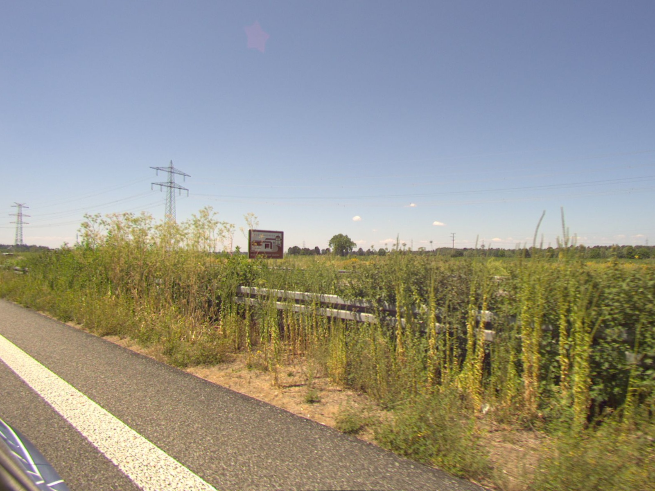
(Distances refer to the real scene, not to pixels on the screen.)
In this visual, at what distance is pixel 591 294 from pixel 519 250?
0.65 m

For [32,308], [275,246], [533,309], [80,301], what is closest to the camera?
[533,309]

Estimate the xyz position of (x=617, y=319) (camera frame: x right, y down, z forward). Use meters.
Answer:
(2.29, 0.57, 3.12)

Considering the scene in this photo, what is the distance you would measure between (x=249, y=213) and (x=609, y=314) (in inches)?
231

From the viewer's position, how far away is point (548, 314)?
3733mm

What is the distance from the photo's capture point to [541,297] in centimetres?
344

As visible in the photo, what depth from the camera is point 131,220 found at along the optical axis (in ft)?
27.0

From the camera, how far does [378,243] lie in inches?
217

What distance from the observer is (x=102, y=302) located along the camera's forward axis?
32.5 feet

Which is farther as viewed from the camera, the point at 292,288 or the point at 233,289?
the point at 233,289

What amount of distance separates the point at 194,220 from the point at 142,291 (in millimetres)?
2828

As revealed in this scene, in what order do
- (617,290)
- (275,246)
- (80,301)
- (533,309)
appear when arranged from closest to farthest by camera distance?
1. (617,290)
2. (533,309)
3. (80,301)
4. (275,246)

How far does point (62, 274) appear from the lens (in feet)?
39.8

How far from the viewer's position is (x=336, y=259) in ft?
18.8

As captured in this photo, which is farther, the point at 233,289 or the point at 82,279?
the point at 82,279

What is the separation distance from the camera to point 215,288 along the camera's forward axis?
24.0 ft

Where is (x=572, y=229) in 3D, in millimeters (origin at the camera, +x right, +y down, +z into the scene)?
(2076, -131, 3374)

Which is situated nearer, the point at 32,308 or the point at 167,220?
the point at 167,220

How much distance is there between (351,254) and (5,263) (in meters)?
21.3

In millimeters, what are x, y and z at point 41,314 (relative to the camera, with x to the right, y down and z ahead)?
(-6798, 1599, 10071)

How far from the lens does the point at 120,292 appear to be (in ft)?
31.6

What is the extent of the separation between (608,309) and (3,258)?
26.7m

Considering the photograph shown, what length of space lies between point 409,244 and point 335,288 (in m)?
1.49
